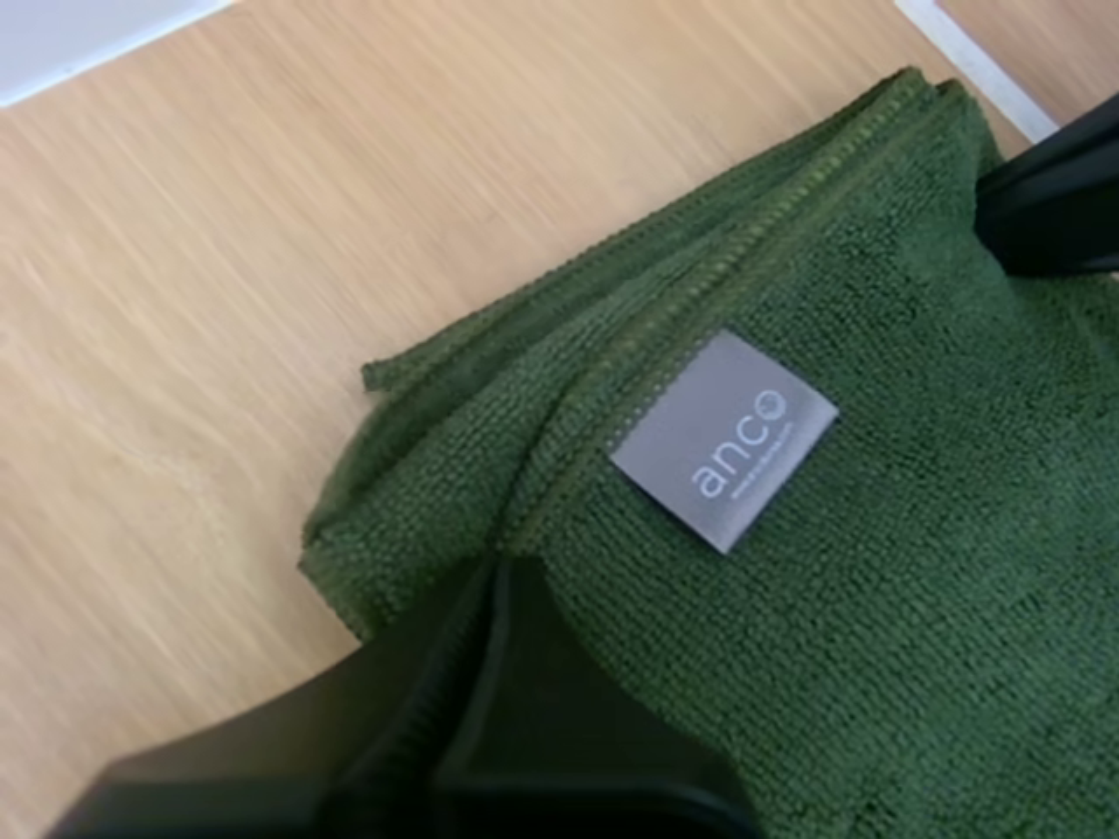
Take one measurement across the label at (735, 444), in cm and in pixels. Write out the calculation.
Real size: about 2.7 cm
Edges: (667, 389), (782, 483)
Apparent size = sqrt((782 - 667)^2 + (483 - 389)^2) = 149 px
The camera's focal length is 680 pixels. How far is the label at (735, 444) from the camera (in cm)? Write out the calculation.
Distance = focal length * real size / apparent size = 680 * 2.7 / 149 = 12.3 cm
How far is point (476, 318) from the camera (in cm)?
13.4
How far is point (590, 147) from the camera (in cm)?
15.4
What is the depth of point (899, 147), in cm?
15.2
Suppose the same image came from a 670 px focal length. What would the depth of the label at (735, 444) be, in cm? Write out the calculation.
Distance = focal length * real size / apparent size = 670 * 2.7 / 149 = 12.1 cm
